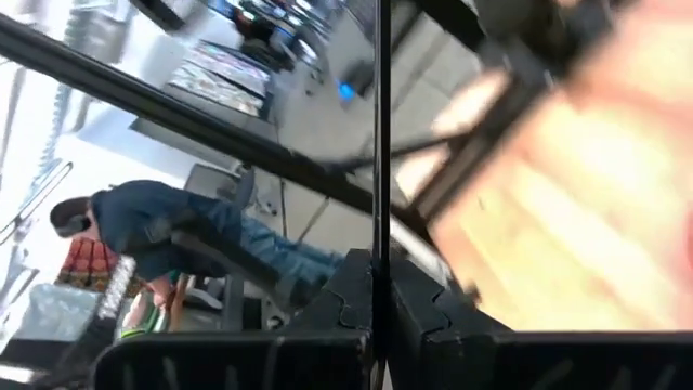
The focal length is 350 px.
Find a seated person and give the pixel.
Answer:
(147,208)

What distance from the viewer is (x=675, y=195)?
354 millimetres

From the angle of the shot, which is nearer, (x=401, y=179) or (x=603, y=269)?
(x=603, y=269)

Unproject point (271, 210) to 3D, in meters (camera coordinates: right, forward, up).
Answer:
(-0.840, 4.151, -0.155)

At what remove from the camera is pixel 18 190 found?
12.298 ft

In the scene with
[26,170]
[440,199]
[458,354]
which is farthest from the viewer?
[26,170]

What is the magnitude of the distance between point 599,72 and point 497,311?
357 mm

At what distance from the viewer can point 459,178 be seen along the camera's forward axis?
2.030 feet

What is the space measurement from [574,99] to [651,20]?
0.119 m

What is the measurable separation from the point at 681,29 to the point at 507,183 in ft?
0.858

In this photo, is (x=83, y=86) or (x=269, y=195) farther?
(x=269, y=195)

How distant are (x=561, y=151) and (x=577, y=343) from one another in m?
0.532

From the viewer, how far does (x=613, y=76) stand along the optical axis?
0.458 meters

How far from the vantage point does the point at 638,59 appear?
43.9 centimetres

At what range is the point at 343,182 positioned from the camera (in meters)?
0.553

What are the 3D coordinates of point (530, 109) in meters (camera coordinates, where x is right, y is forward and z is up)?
(0.300, 0.558, 0.140)

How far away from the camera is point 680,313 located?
0.317m

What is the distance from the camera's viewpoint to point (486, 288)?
1.633ft
